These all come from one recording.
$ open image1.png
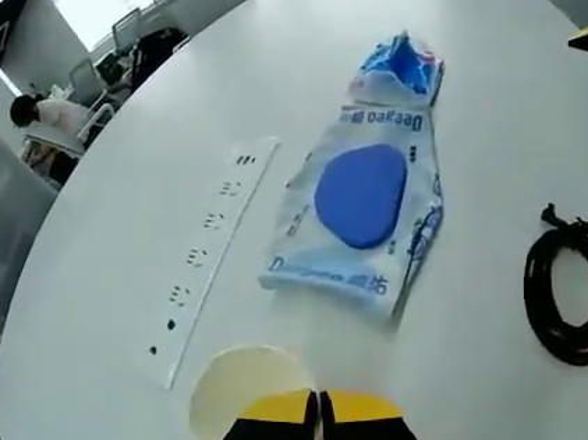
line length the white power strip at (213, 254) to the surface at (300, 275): 0.115 m.
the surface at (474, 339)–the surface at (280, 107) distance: 0.372 m.
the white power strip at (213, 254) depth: 0.305 m.
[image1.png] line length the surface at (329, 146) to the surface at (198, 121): 0.282 m.
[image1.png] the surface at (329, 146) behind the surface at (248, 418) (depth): 0.229 m.
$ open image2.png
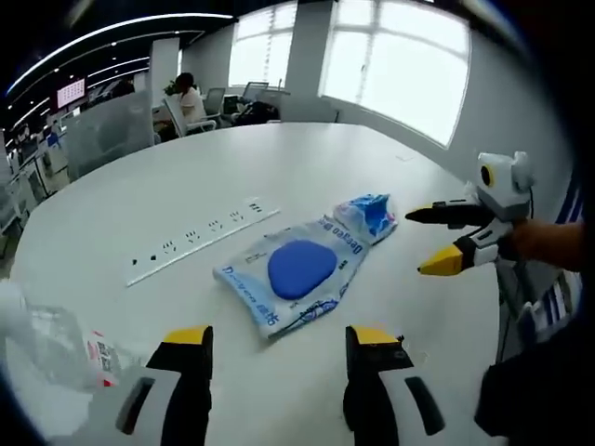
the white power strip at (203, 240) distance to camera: 0.300 m.
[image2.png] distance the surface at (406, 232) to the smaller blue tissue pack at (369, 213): 0.117 m.
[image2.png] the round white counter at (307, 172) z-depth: 0.511 m.
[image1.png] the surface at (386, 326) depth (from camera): 0.206 m.
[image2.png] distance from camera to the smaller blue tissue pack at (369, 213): 0.352 m.
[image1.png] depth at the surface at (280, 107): 0.406 m.
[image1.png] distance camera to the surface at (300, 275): 0.234 m.
